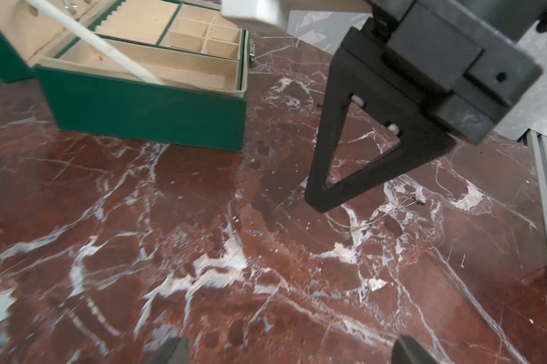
Which sideways direction is away from the dark green jewelry box at (172,32) for the gripper, left or right?
Answer: right
If someone dragged the dark green jewelry box at (172,32) to the lid at (6,31), would that drag bring the object closer to the camera or farther from it?
Answer: closer
are the fingers sitting to the right of the lid at (6,31)? Answer yes or no.
Answer: yes
